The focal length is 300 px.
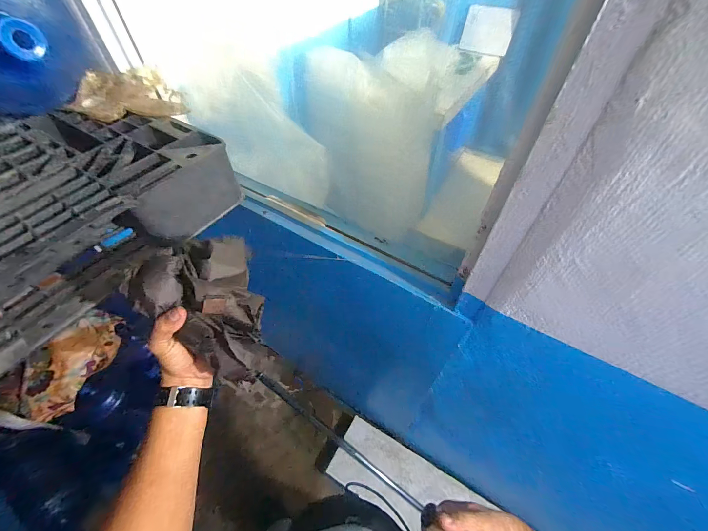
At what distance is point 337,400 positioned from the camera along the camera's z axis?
4.850 feet

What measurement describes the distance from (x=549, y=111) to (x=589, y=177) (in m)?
0.073

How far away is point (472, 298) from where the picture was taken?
1.614ft

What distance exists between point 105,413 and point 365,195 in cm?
155.2

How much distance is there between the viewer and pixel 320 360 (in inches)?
61.24

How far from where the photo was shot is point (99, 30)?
57.5 centimetres

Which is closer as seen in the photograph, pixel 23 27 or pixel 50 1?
pixel 23 27

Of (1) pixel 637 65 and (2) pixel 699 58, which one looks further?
(1) pixel 637 65

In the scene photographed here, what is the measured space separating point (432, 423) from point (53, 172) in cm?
114.9

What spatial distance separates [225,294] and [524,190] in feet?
1.183

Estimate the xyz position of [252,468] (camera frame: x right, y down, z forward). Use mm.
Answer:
(-478, 957, 1410)

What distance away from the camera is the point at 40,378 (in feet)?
3.765

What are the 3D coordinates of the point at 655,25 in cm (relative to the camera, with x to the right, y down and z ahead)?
(20.7, -16.5, 20.5)

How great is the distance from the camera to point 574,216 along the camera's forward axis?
1.022 feet

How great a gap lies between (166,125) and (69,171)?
182 millimetres

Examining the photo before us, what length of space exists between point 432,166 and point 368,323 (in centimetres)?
120.2

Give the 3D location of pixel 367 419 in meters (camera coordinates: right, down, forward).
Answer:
(0.061, 0.722, 1.402)

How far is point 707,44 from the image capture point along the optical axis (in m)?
0.195

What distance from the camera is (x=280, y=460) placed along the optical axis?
1.418m

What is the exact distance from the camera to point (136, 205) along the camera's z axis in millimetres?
453

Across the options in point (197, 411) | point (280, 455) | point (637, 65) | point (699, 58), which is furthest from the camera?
point (280, 455)

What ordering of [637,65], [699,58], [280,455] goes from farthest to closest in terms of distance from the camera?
1. [280,455]
2. [637,65]
3. [699,58]

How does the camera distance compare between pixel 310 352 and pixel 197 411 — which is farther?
pixel 310 352
